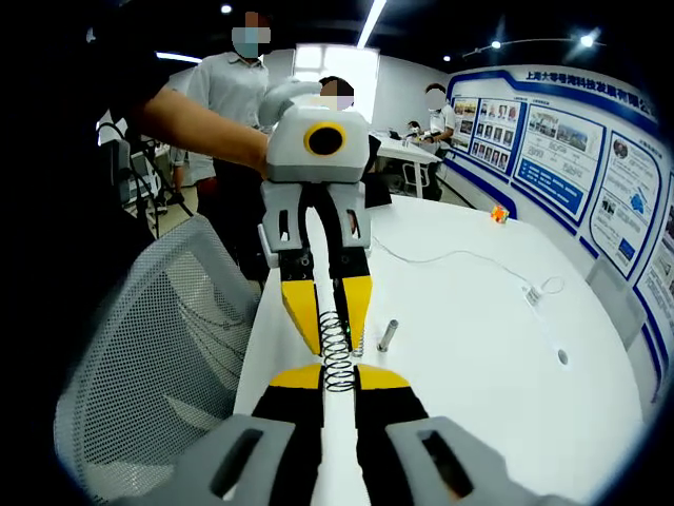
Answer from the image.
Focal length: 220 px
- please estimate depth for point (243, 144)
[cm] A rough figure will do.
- 23 centimeters
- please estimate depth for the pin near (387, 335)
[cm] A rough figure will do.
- 27 centimeters
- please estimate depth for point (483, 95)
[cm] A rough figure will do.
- 220 centimeters
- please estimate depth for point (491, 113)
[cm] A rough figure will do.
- 217 centimeters
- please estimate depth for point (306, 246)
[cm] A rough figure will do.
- 15 centimeters
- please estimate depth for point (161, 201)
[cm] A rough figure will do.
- 210 centimeters
